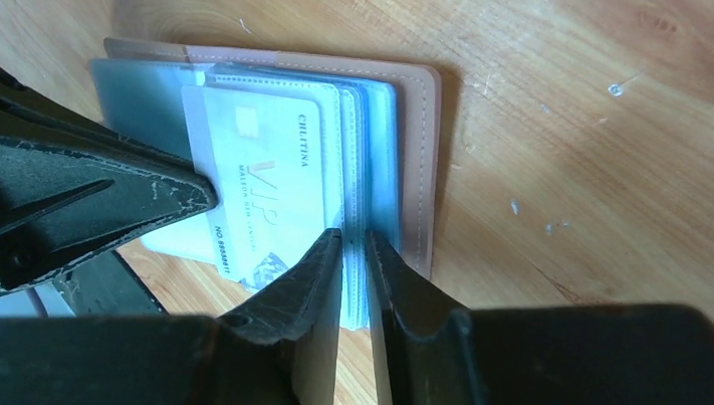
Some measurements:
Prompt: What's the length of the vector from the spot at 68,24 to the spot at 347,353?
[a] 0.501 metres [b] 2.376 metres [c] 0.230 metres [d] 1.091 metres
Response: c

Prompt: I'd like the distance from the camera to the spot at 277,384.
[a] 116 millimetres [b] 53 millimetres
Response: b

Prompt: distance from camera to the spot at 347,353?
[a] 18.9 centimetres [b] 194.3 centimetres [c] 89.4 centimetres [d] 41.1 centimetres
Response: a

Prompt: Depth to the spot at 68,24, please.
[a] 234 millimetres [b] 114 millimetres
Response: a

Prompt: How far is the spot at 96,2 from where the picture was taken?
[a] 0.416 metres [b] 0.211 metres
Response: b

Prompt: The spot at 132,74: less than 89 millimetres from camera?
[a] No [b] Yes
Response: a

